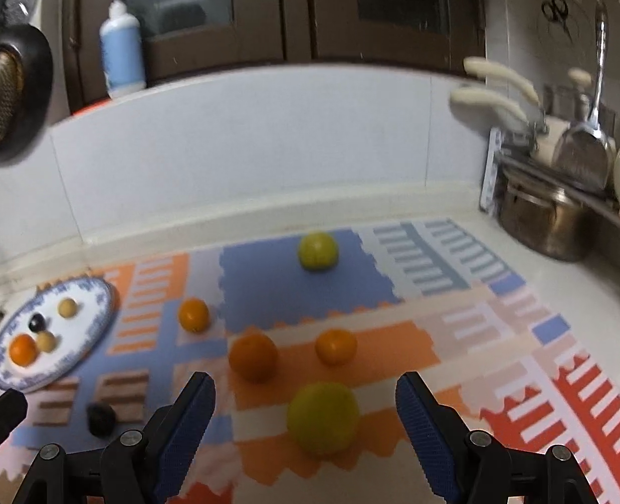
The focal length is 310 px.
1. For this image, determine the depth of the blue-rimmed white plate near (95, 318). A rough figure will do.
~30 cm.
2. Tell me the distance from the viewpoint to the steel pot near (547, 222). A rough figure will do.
~37 cm.
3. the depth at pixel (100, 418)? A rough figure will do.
~17 cm.
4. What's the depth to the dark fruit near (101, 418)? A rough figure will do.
~17 cm.
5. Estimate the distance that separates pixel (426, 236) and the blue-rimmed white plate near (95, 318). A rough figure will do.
~46 cm.
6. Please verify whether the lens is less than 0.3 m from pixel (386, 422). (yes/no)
Yes.
